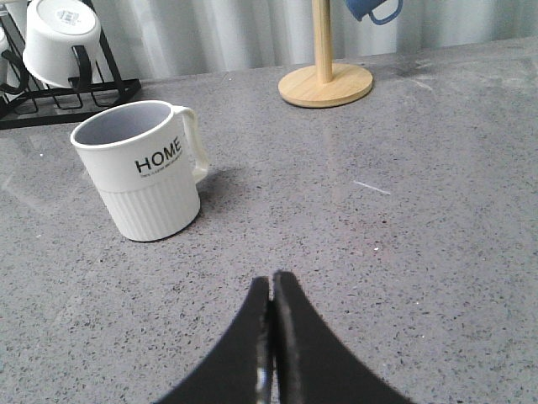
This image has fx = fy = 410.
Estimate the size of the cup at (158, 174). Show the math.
Actual size ~ 11.9 cm
Opposite edges: (120, 105), (186, 226)
Size in pixels = sqrt((186 - 120)**2 + (226 - 105)**2) = 138 px
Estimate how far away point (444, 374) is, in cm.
22.2
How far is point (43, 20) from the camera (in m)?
0.507
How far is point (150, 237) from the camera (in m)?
0.351
